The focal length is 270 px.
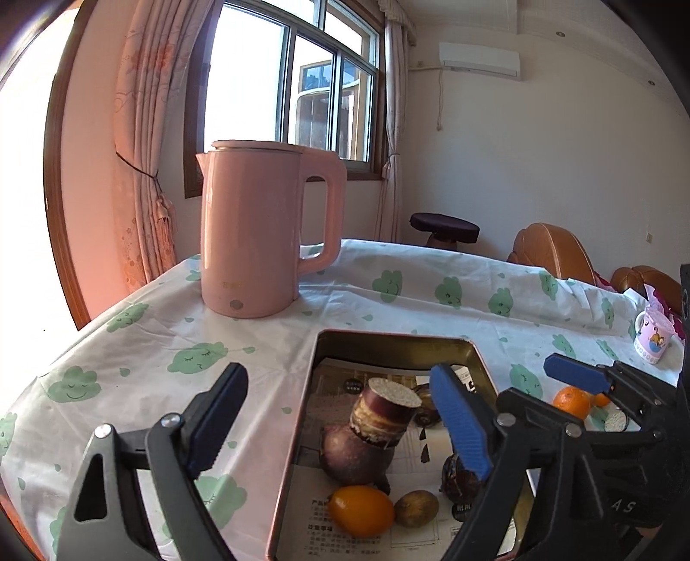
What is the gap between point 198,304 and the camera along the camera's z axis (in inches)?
13.03

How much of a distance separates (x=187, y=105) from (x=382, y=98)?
184.1cm

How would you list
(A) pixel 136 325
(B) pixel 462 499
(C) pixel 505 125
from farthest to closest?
(C) pixel 505 125 > (A) pixel 136 325 > (B) pixel 462 499

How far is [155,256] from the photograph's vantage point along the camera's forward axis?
70.7cm

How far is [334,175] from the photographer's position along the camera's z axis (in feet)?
1.01

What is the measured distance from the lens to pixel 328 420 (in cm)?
19.8

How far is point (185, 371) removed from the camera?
0.738 feet

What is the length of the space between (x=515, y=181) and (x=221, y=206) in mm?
2572

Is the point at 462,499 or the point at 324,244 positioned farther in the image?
the point at 324,244

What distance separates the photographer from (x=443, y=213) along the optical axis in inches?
91.96

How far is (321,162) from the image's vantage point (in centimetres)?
29.4

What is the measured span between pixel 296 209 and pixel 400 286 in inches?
7.65

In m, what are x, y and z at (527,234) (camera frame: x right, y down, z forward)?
(1.384, -0.440, 1.525)

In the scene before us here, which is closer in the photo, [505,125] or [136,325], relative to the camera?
[136,325]

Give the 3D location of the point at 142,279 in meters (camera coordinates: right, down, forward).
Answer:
(-0.639, -0.050, 0.689)

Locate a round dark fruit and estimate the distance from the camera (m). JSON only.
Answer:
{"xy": [356, 458], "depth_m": 0.130}

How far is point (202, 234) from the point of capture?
295 mm

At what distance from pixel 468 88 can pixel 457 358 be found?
2729mm

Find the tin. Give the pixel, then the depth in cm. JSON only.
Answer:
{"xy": [388, 339], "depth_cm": 24.0}
